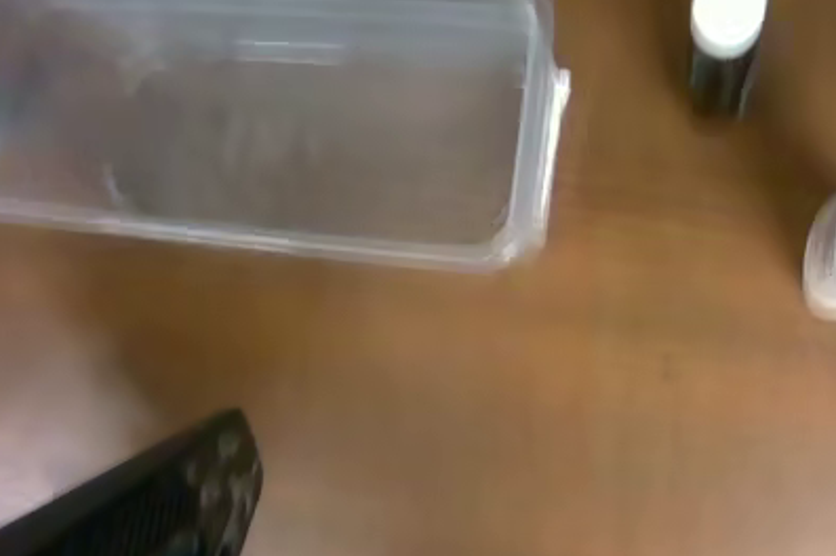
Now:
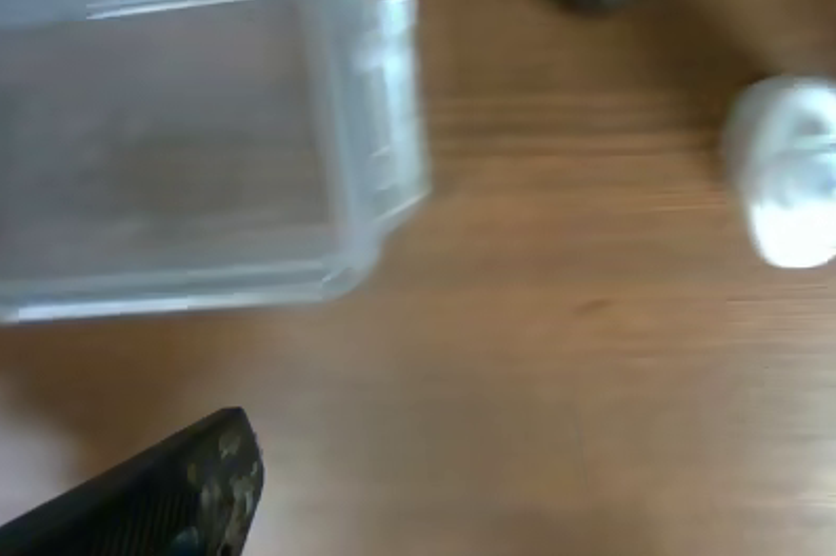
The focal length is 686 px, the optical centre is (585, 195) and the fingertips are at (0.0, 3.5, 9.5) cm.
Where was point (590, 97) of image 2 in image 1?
[698, 194]
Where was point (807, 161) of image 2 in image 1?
out of view
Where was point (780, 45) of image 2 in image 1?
out of view
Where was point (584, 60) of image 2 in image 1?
[697, 163]
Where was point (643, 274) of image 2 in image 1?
[715, 348]
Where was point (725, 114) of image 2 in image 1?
[807, 224]
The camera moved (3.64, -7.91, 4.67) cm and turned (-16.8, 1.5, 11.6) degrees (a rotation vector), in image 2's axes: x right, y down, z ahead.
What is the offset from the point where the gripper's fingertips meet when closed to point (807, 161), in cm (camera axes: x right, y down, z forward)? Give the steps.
Match in image 1: out of view, so can't triangulate
Depth by eye ≈ 18.1 cm
Right of the camera = (x - centre x) × depth / focal length = (807 - 585) × 18.1 / 686 = 5.9 cm
Down from the camera = (y - centre y) × depth / focal length = (161 - 195) × 18.1 / 686 = -0.9 cm
From the fingertips = (right, down, depth) - fingertips = (5.9, -0.9, 18.1) - (0.0, 3.5, 9.5) = (5.9, -4.4, 8.6) cm
If I closed now, would that point be between the fingertips? no
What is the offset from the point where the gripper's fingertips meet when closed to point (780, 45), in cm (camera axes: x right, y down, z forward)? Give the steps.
Match in image 1: out of view, so can't triangulate
Depth by eye ≈ 30.1 cm
Right of the camera = (x - centre x) × depth / focal length = (780 - 585) × 30.1 / 686 = 8.6 cm
Down from the camera = (y - centre y) × depth / focal length = (45 - 195) × 30.1 / 686 = -6.6 cm
From the fingertips = (right, down, depth) - fingertips = (8.6, -6.6, 30.1) - (0.0, 3.5, 9.5) = (8.6, -10.1, 20.6) cm
If I closed now, would that point be between the fingertips? no
